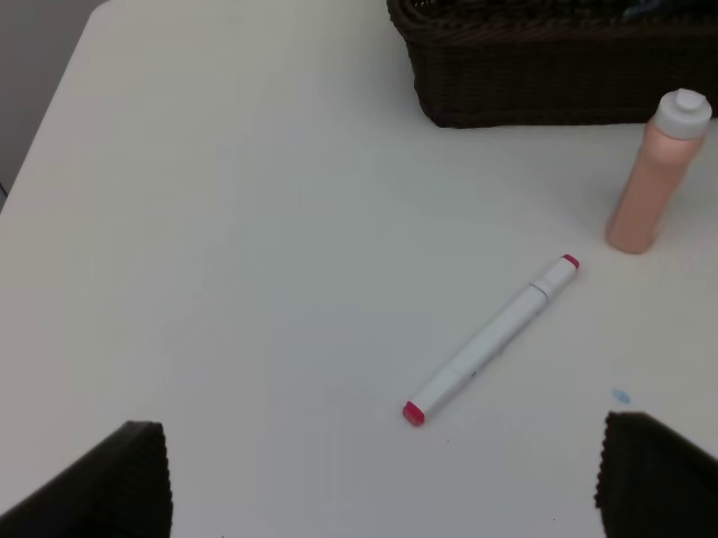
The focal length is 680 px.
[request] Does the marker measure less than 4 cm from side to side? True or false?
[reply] true
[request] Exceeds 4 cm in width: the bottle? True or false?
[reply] false
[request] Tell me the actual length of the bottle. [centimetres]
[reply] 11.4
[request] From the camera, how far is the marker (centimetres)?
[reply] 41.9
